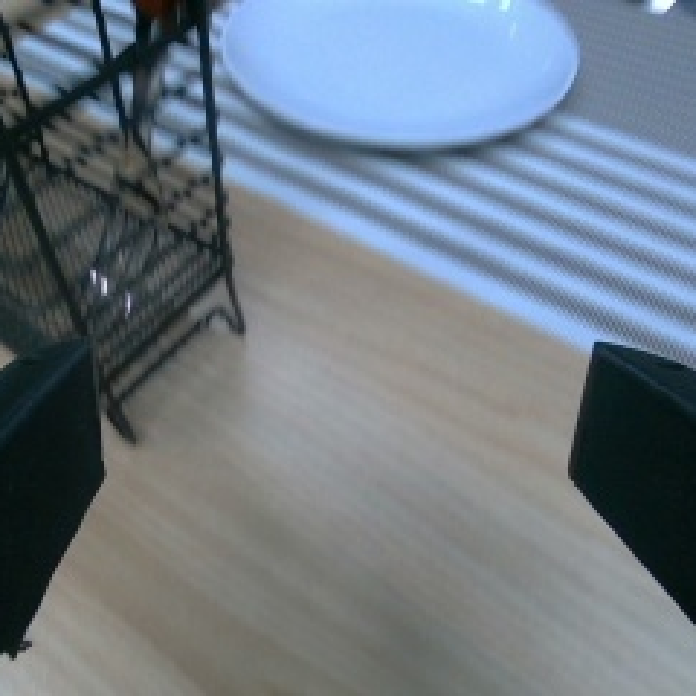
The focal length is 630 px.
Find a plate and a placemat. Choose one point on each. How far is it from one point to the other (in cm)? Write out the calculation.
Plate: pixel (401, 65), depth ≈ 36.9 cm
Placemat: pixel (662, 218), depth ≈ 29.6 cm
Offset across the image ≈ 15.1 cm
Depth offset = 36.9 − 29.6 = 7.3 cm
Distance = √(offset across the image² + depth offset²) = √(15.1² + 7.3²) = 16.8 cm
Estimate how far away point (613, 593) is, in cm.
19.9
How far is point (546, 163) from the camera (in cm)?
32.1
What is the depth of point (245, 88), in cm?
33.3
